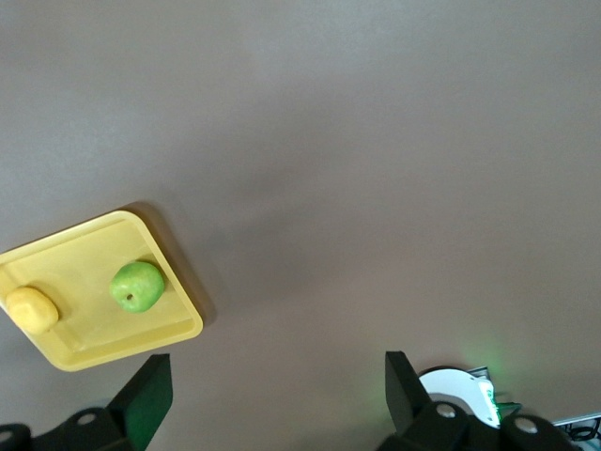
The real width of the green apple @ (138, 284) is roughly 3.2 inches.
